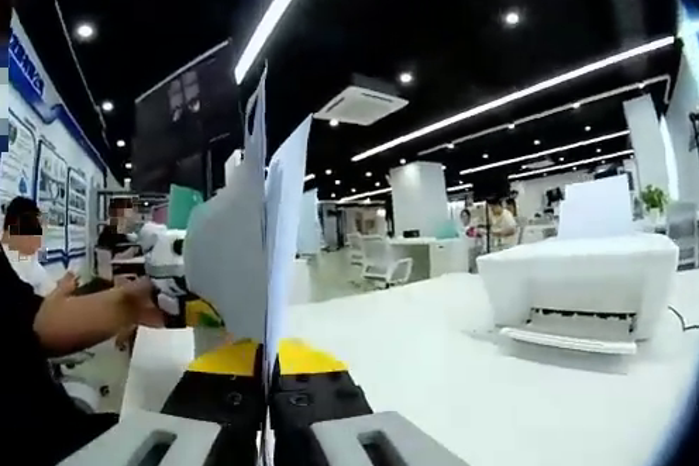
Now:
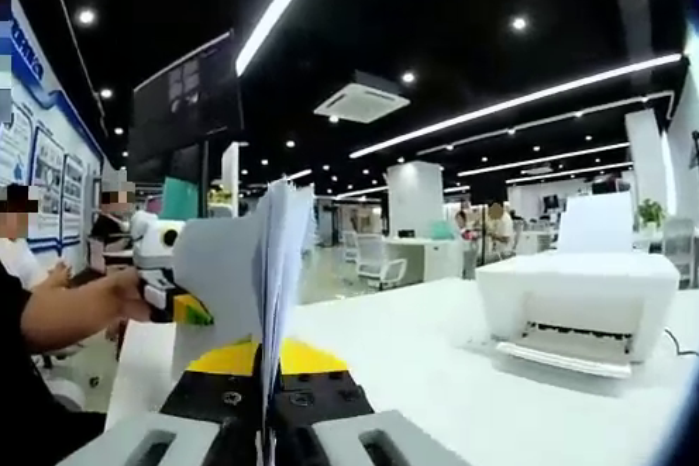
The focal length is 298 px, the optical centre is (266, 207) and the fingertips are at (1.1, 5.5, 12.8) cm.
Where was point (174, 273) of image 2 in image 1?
[186, 281]
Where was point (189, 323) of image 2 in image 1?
[201, 327]
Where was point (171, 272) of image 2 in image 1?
[183, 280]
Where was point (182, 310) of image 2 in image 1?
[194, 315]
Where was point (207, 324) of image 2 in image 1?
[219, 327]
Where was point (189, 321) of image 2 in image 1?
[201, 326]
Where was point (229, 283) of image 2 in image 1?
[235, 285]
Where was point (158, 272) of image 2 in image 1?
[170, 280]
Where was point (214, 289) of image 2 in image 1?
[221, 292]
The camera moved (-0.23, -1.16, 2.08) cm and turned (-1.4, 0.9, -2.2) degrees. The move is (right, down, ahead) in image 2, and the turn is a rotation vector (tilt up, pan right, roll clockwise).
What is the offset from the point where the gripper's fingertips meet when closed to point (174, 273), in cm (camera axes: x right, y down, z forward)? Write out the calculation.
In image 1: (186, 281)
Lens distortion: small
Corrected for the turn = (186, 281) rotated by (1.4, -0.9, 2.2) degrees = (179, 270)
Shift in x = 179 - 174 = 5 px, too small to triangulate
Estimated depth ≈ 34.0 cm
Right of the camera ≈ -11.1 cm
Down from the camera ≈ 8.0 cm
Offset = (right, down, depth) - fingertips = (-11.1, 8.0, 34.0) - (1.1, 5.5, 12.8) = (-12.2, 2.5, 21.2) cm
Between the fingers? no
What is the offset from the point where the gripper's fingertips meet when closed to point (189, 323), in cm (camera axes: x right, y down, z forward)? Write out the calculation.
In image 1: (201, 327)
Lens distortion: too large to triangulate
Estimated depth ≈ 28.2 cm
Right of the camera ≈ -7.8 cm
Down from the camera ≈ 11.8 cm
Offset = (right, down, depth) - fingertips = (-7.8, 11.8, 28.2) - (1.1, 5.5, 12.8) = (-8.9, 6.3, 15.4) cm
Between the fingers? no
